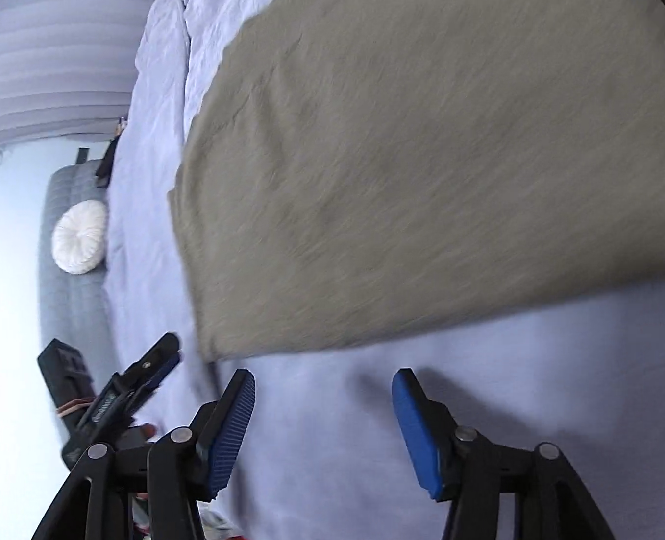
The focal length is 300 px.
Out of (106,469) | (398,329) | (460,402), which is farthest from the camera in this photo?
(398,329)

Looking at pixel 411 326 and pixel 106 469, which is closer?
pixel 106 469

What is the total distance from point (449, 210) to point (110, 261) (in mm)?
1378

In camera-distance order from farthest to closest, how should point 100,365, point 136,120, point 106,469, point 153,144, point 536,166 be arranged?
point 100,365, point 136,120, point 153,144, point 536,166, point 106,469

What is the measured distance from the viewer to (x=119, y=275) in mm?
877

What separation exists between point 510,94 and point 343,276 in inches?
4.05

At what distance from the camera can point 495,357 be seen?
0.316 ft

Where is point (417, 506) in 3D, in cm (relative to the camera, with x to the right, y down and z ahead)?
(4.4, 11.5, 11.0)

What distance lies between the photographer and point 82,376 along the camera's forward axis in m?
0.196

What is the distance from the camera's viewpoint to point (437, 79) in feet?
0.302

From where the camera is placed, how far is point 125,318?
0.793 m

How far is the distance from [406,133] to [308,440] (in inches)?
7.43

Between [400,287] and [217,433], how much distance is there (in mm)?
86

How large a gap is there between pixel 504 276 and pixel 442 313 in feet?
0.094

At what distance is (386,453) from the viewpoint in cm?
13.2

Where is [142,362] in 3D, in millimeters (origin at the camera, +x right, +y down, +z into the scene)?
(-152, 70, 197)

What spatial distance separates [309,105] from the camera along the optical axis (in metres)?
0.131

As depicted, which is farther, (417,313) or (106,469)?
(417,313)

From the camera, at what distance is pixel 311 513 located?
17.2cm

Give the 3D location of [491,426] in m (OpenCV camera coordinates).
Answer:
(0.062, 0.058, 0.093)

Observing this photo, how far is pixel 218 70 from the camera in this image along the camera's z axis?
240 millimetres

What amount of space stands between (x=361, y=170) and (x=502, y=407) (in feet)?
0.344
